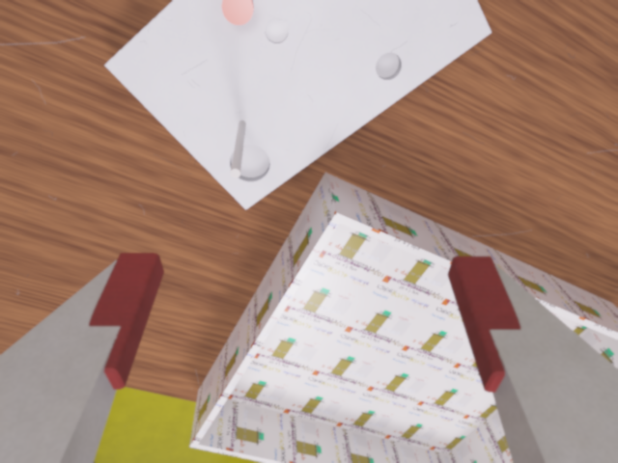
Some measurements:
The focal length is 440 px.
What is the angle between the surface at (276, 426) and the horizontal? 90°
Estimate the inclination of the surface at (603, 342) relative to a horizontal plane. 90°
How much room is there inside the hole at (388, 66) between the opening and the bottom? 0.7 centimetres
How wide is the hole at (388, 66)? 1.5 centimetres
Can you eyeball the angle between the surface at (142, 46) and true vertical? 90°
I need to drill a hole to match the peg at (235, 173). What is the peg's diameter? 0.5 centimetres
